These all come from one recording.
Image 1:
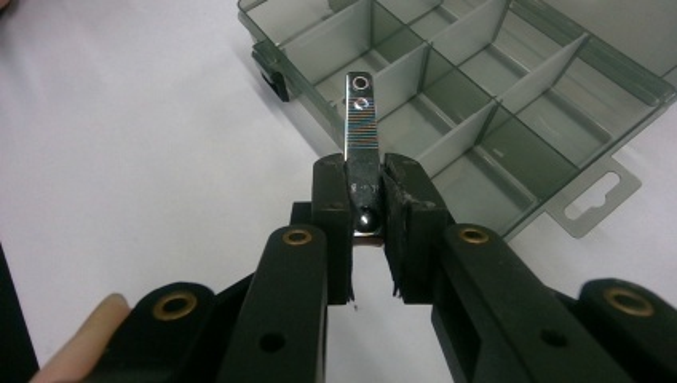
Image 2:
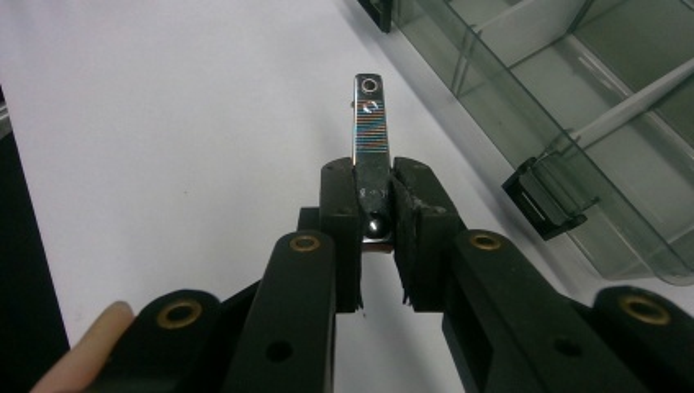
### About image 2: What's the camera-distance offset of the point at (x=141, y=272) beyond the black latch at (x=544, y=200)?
33 mm

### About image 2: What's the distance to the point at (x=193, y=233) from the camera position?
155 mm

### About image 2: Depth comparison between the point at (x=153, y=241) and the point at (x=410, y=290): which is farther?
the point at (x=153, y=241)

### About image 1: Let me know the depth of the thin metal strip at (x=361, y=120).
108 mm

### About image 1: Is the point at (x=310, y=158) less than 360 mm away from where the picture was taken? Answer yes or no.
yes

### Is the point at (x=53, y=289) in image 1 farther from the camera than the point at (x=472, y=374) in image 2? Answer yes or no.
yes

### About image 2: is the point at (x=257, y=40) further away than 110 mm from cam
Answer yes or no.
yes

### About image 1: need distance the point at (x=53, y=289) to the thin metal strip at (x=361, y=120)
200 mm

